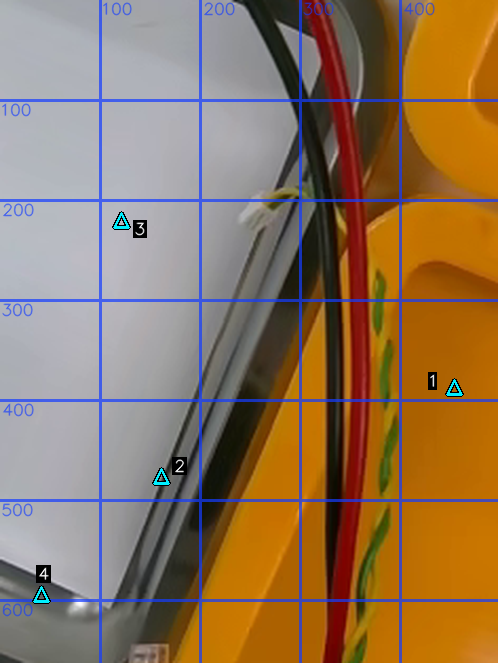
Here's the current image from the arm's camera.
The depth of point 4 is 30.8 cm.
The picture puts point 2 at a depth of 29.4 cm.
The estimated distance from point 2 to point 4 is 6.6 cm.
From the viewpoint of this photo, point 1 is 26.9 cm away.
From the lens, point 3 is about 27.0 cm away.
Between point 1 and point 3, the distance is 11.9 cm.
